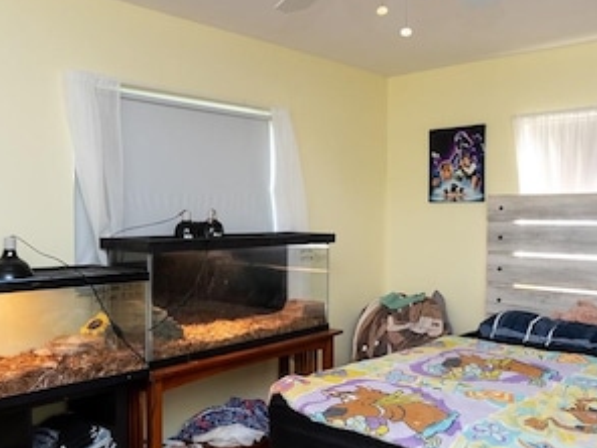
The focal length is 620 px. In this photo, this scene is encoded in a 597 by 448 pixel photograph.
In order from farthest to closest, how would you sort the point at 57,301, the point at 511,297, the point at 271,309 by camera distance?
the point at 511,297
the point at 271,309
the point at 57,301

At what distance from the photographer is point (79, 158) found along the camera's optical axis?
2.76 m

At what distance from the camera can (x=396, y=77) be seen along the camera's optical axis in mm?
4580

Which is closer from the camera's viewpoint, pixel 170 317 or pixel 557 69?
pixel 170 317

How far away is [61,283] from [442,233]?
276cm

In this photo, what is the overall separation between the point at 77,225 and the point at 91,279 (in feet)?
1.68

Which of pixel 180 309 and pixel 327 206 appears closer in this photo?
pixel 180 309

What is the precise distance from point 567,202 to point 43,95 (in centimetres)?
292

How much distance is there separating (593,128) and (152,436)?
2.97 m

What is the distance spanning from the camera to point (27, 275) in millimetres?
2232

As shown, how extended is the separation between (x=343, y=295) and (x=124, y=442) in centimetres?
211

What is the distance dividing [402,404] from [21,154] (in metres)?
1.88

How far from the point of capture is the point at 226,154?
3.50m

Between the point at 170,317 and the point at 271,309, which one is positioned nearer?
the point at 170,317

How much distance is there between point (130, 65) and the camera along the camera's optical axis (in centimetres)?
302

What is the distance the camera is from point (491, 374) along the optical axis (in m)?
2.83

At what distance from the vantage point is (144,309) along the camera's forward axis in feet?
8.51

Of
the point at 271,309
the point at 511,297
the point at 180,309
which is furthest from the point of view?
the point at 511,297

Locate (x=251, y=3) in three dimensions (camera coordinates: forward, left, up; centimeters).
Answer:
(300, 23, 106)

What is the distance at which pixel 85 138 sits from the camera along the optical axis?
2773 mm

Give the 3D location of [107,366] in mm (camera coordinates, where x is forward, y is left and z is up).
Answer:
(2426, 762, -569)

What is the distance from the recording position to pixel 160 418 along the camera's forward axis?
2560 millimetres

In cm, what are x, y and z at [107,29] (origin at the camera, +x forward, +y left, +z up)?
(292, 90, 92)
